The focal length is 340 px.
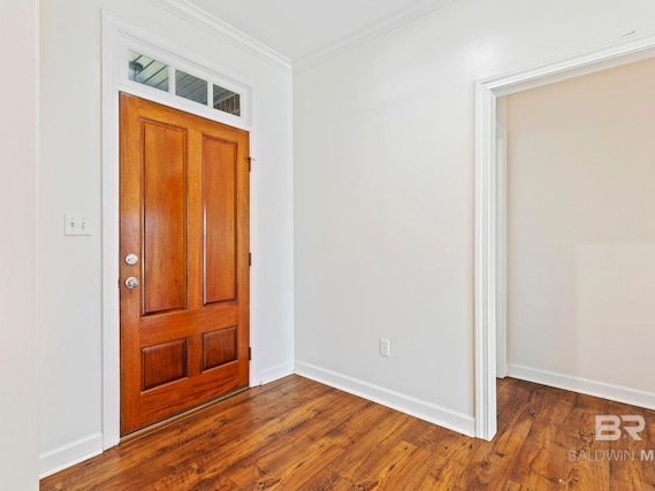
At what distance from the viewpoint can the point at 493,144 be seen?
2.01m

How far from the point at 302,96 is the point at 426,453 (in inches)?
111

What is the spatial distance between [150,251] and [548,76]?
2.51 m

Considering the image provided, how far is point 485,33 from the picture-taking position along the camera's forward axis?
1.98m

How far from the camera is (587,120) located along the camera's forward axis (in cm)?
255

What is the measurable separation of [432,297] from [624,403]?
167 cm

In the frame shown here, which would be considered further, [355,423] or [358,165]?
[358,165]

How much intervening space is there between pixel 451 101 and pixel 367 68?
0.77 m

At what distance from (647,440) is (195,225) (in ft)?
10.1

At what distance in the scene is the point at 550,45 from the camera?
5.78 feet

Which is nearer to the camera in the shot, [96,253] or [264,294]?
[96,253]

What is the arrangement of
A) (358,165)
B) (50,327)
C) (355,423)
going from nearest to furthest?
(50,327) → (355,423) → (358,165)

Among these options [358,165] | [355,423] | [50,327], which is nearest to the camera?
[50,327]

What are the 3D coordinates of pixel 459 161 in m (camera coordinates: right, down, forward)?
(0.82, -0.52, 2.09)

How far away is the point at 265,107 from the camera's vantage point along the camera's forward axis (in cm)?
284

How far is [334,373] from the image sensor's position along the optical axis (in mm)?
2793

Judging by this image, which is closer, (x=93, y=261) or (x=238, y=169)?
(x=93, y=261)

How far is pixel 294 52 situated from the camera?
283cm

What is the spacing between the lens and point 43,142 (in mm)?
1781

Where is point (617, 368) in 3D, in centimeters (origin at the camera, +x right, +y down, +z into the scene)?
(215, 91, 244)

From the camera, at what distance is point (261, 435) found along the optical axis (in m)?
2.09

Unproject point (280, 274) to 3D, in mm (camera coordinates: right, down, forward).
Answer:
(-405, 249, 2987)

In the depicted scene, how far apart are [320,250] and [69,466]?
6.55ft
